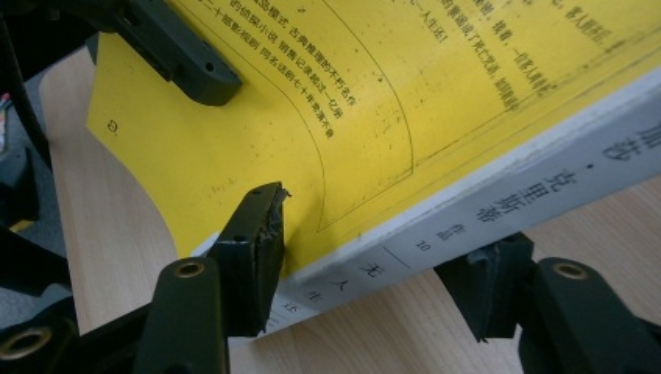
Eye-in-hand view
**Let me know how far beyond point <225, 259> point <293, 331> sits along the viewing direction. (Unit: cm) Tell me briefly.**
The depth gap between point <225, 259> and the farther point <293, 331> is 12.1 cm.

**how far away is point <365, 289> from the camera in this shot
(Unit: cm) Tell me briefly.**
In this image, the depth of point <365, 289> is roughly 10.5 cm.

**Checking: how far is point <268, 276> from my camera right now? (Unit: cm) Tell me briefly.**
The range from the camera to point <268, 276> is 7.9 cm.

